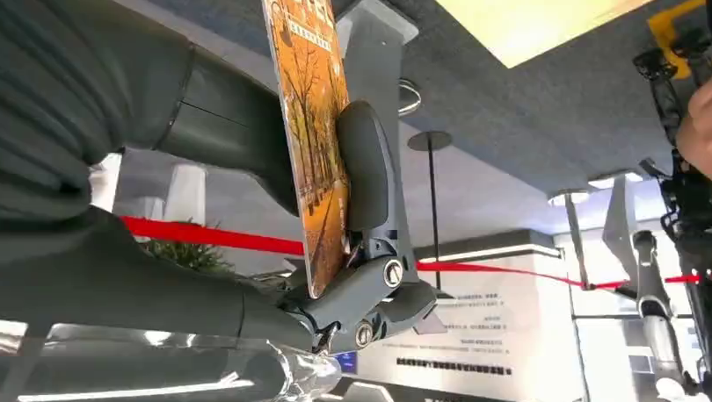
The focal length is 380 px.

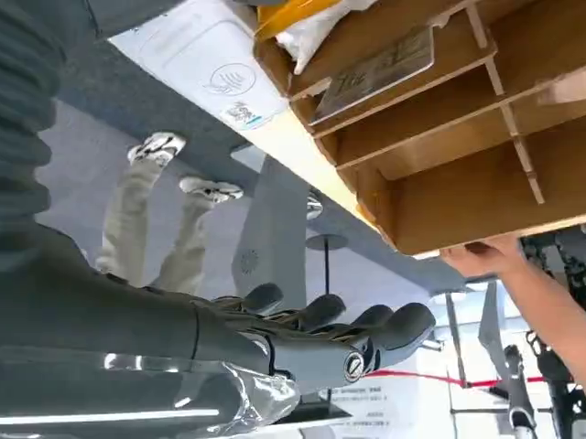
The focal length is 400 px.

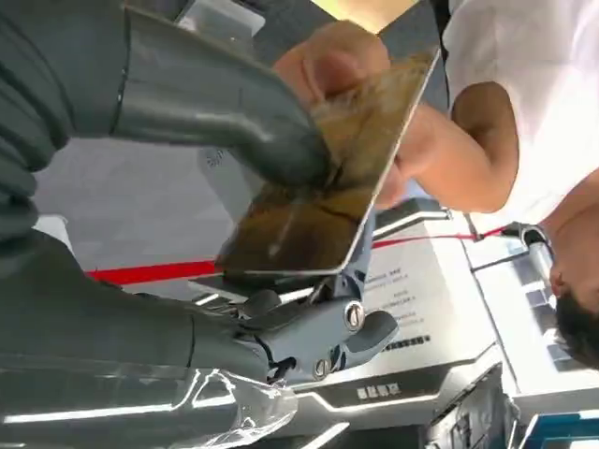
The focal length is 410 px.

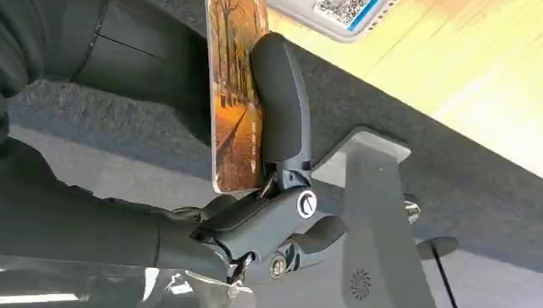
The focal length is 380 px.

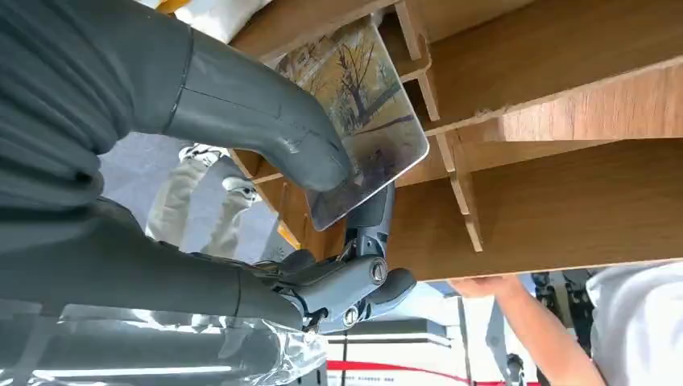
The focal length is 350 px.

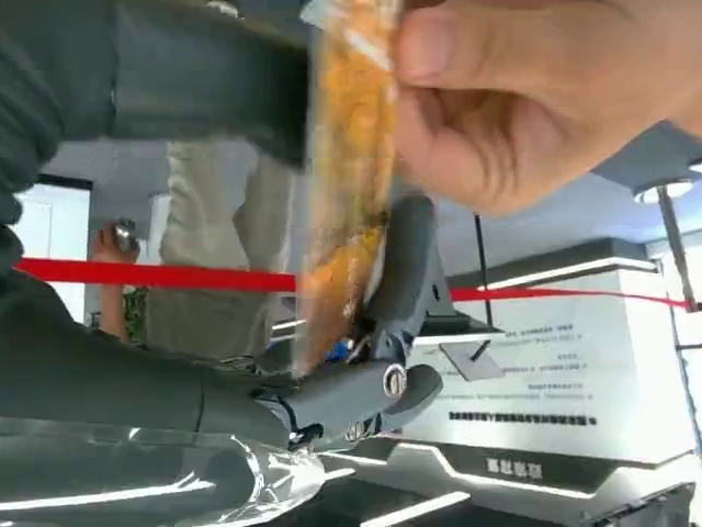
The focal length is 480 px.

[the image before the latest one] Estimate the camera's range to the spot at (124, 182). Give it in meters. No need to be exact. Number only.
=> 1.9
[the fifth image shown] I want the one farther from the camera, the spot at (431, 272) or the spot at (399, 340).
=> spot at (399, 340)
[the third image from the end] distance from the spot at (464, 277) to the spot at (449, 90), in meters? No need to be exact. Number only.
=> 2.9
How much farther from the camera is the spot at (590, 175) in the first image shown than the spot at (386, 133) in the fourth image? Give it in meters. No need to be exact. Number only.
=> 1.8
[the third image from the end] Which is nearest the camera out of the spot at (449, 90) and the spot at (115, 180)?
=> spot at (449, 90)
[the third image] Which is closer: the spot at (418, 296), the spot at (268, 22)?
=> spot at (268, 22)
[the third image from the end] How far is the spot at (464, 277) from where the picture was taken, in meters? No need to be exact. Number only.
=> 2.7
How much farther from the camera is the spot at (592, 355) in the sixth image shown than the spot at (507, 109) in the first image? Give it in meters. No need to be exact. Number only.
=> 2.6
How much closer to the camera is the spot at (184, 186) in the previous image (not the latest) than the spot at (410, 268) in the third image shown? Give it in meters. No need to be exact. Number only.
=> 3.8
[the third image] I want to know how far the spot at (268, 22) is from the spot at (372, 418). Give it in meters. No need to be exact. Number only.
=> 5.2
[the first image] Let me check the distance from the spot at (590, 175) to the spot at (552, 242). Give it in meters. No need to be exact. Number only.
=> 2.3
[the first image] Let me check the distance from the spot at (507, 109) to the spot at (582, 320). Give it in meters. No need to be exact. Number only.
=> 4.0
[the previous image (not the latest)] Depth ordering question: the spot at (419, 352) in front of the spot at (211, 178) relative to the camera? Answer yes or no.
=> no
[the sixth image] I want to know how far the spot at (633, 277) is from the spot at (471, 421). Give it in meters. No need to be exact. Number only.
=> 2.3
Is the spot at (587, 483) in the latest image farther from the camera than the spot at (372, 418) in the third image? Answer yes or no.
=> no
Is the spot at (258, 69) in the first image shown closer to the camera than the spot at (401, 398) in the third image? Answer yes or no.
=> yes
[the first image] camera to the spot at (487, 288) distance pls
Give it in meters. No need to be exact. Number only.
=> 5.1
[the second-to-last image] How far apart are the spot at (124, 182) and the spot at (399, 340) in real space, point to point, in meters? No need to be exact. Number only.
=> 4.5
